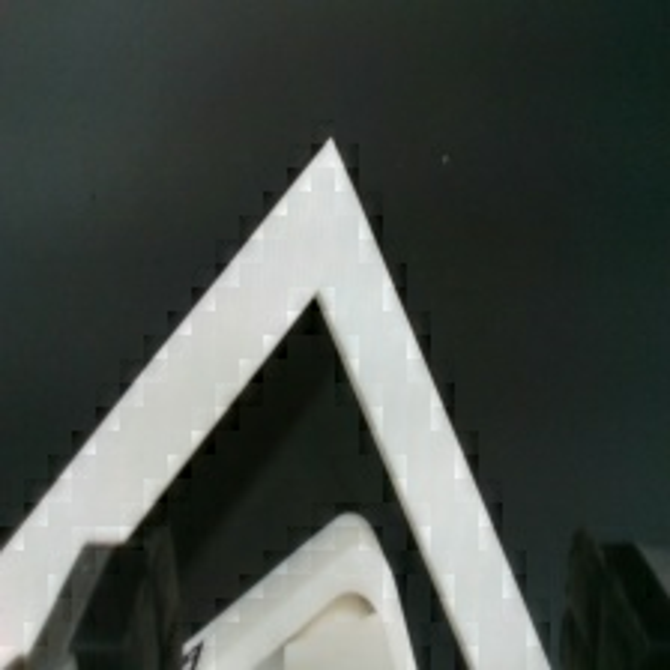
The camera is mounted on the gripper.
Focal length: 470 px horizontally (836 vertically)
The camera depth at the point at (596, 360) is 19.2 cm.
The depth of the point at (495, 584) is 15.8 cm.
The point at (357, 539) sits 16.0 cm from the camera.
